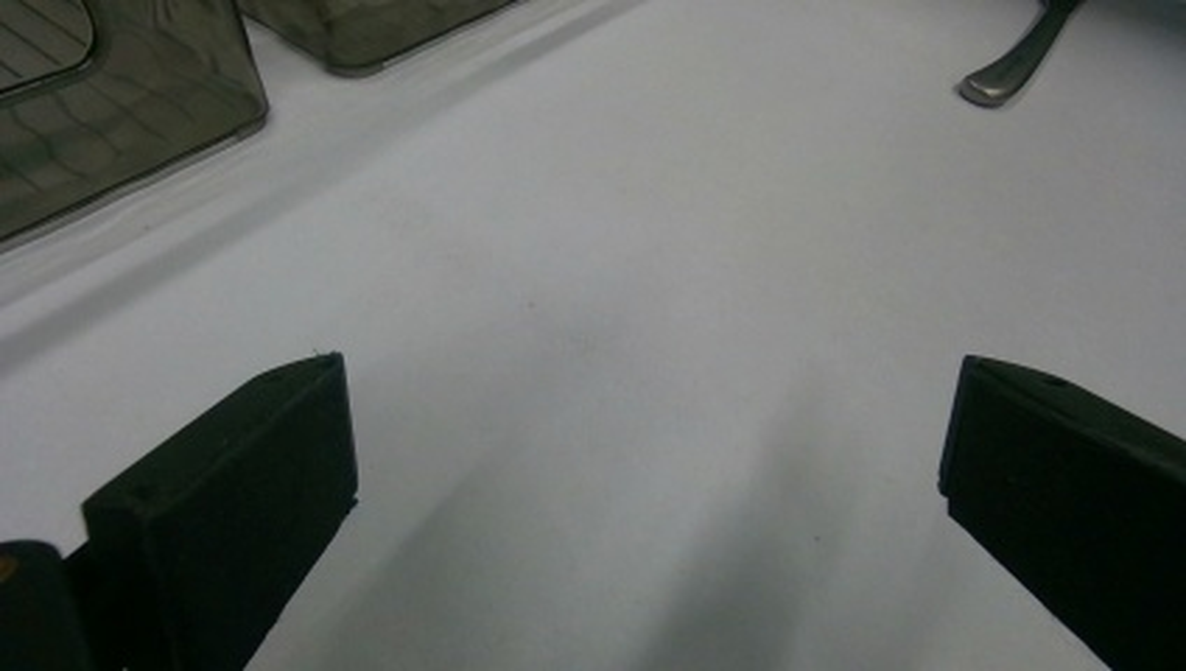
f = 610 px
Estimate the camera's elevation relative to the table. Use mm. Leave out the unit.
118
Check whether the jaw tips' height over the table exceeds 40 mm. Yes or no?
no
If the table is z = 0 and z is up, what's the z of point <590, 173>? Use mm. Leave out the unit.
0
